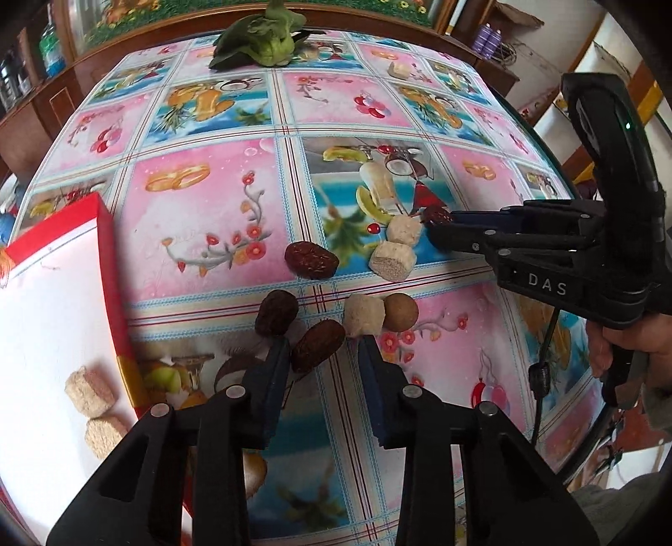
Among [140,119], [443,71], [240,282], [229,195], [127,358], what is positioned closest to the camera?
[127,358]

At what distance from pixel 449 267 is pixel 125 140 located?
311 mm

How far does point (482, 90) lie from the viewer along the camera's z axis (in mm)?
369

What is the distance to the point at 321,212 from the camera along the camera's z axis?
0.17 metres

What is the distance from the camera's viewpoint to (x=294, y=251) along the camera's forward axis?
14.1 centimetres

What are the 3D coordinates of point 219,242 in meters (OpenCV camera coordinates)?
(-0.064, -0.020, 0.149)

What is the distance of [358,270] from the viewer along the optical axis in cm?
15.6

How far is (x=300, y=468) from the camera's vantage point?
0.11 m

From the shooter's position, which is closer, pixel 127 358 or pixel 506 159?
pixel 127 358

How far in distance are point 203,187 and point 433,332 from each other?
7.19 inches

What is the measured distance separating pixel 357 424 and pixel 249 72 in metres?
0.37

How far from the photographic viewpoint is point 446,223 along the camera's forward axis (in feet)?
0.52

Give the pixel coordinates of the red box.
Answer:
(51, 294)

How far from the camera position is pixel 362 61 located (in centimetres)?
30.1

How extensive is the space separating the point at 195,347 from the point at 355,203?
138 mm

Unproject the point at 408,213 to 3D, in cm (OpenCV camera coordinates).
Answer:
(6.4, -4.7, 18.2)

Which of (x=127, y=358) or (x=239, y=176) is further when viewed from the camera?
(x=239, y=176)

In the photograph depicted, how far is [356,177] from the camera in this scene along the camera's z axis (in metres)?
0.19
